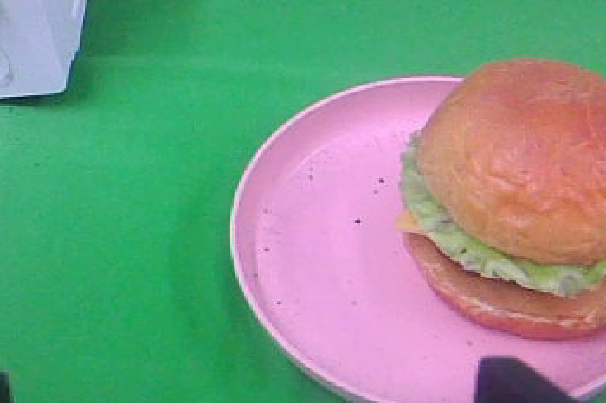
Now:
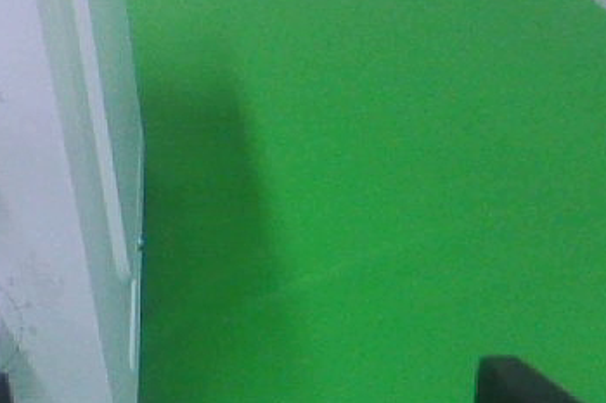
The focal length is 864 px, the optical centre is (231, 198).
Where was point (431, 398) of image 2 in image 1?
[269, 42]
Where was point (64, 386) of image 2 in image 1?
[19, 11]
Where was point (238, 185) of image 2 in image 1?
out of view
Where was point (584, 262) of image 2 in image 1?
out of view
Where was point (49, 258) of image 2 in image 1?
out of view
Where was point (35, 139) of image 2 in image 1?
out of view
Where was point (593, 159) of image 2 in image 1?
out of view
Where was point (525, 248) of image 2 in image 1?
out of view
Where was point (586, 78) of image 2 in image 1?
out of view
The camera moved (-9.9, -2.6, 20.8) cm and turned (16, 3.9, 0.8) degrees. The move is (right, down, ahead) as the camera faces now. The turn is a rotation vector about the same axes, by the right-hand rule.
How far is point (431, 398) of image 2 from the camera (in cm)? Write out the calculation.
Match in image 1: (269, 42)
Lens distortion: small
Corrected for the turn = (269, 42) rotated by (-16, -3.9, -0.8) degrees = (209, 285)
Parallax in x = 209 − 431 = -222 px
Pixels from centre = 209 − 231 = -22 px
Depth = (focal length × move right − pixels from centre × move ahead) ÷ parallax = (864 × (-9.9) − (-22) × 20.8) ÷ (-222) = (-8553.6 − (-457.6)) ÷ (-222) = -8096 ÷ (-222) = 36.5 cm
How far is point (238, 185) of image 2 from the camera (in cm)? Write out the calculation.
Match in image 1: out of view, so can't triangulate
Depth by eye ≈ 51.1 cm
